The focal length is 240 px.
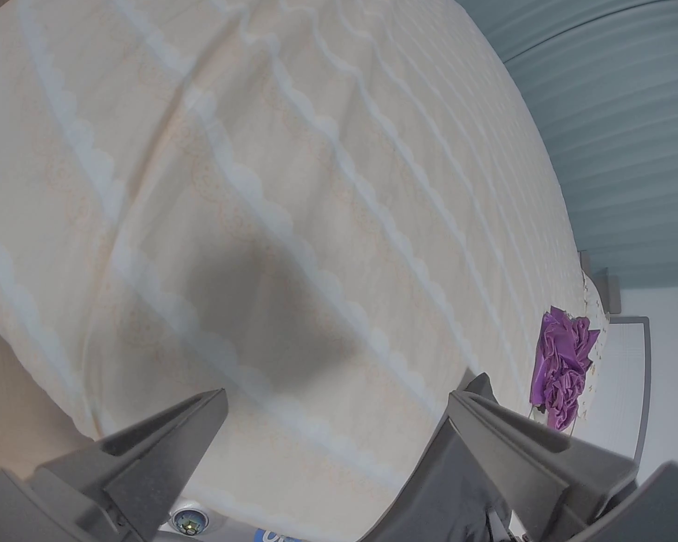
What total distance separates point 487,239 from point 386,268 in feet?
0.64

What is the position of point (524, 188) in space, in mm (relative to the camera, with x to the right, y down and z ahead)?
(404, -184, 434)

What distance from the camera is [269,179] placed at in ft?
0.45

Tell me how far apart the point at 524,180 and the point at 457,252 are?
40.8 centimetres

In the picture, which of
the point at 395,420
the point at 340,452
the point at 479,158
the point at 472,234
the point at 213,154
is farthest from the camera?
the point at 479,158

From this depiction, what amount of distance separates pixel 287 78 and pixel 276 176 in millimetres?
87

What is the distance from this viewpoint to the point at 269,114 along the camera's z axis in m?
0.14

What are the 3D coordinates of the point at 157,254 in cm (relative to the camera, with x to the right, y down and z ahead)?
(-8.8, -0.8, 10.0)

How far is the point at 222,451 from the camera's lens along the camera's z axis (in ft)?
0.35

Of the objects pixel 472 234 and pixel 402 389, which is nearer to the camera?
pixel 402 389

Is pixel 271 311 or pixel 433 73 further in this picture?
pixel 433 73

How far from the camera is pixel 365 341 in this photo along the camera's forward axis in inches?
6.56

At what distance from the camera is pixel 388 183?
0.640 ft

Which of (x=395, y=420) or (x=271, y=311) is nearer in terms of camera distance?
(x=271, y=311)

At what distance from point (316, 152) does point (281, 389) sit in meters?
0.16

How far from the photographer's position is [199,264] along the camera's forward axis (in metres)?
0.11

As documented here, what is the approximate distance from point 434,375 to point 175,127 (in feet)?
0.89

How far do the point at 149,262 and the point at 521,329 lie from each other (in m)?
0.49

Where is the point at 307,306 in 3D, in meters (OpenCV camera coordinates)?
(-0.019, 0.021, 0.145)

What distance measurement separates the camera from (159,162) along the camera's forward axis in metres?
0.10

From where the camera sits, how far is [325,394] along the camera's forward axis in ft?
0.48

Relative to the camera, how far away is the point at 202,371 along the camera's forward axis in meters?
0.11

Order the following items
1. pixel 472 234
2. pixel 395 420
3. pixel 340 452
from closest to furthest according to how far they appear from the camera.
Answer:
pixel 340 452, pixel 395 420, pixel 472 234
